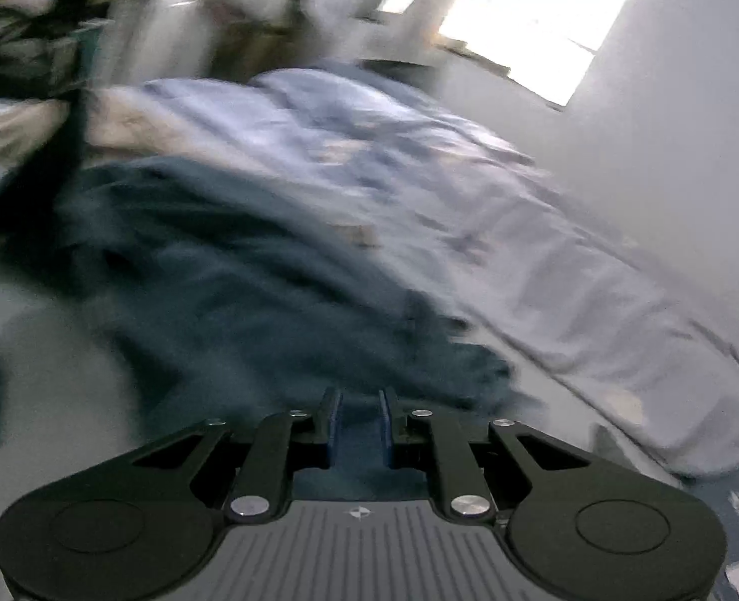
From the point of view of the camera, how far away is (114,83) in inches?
34.97

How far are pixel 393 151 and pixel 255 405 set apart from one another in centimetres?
76.3

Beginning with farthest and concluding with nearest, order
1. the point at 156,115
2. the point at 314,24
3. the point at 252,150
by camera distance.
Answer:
the point at 314,24, the point at 252,150, the point at 156,115

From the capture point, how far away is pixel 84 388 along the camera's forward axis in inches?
7.26

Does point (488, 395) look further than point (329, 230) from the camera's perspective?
No

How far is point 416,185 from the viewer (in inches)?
31.68

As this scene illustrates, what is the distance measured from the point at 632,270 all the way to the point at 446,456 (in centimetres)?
97.8

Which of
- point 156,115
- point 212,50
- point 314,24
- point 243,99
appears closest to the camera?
point 156,115

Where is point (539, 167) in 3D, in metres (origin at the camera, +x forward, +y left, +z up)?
(1.047, -0.536, 0.418)

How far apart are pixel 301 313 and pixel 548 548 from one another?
0.261 m

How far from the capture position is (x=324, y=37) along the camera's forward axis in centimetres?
135.0

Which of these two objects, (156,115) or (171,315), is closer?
(171,315)

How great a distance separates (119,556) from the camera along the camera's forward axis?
0.037 metres

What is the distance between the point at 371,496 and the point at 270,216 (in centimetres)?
23.5

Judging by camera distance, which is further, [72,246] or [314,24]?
[314,24]

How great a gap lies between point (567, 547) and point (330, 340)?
0.252 meters

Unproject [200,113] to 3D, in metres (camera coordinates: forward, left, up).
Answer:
(0.709, 0.377, 0.424)

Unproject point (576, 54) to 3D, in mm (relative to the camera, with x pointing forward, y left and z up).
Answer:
(1052, -806, 947)

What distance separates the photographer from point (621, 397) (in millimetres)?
587

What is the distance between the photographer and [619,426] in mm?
539

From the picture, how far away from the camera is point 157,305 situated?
26.0 centimetres

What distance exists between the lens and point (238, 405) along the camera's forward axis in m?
0.233

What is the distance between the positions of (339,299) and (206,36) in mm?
1294
